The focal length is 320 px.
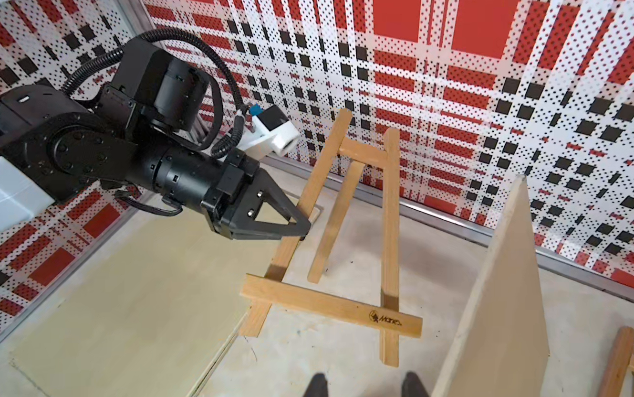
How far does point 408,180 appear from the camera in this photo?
2.166 ft

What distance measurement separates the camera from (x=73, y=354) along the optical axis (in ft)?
1.831

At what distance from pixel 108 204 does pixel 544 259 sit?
0.911m

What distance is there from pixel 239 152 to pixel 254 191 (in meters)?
0.040

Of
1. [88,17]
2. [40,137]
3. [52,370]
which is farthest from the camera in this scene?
[88,17]

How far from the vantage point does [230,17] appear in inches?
23.15

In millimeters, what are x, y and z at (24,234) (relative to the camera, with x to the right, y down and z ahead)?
(-524, 63, 657)

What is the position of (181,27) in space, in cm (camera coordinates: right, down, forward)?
(-25.5, -30.5, 67.1)

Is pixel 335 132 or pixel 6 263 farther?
pixel 6 263

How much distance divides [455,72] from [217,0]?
410 mm

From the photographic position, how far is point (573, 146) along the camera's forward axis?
0.422m

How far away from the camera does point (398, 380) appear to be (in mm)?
458

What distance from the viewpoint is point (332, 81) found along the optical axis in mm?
577

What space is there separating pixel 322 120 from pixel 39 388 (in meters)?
0.613

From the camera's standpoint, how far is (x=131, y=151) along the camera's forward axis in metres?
0.309

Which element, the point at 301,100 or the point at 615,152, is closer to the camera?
the point at 615,152

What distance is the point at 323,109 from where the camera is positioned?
639 millimetres

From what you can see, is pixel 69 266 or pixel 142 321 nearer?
pixel 142 321

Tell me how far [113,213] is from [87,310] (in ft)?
0.800

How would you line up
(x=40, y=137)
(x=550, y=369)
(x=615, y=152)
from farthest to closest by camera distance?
(x=550, y=369) > (x=615, y=152) > (x=40, y=137)

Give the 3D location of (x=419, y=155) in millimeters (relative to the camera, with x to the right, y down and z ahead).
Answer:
(199, -75, 595)

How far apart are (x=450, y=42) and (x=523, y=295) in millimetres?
317

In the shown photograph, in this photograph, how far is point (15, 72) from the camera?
58.2cm
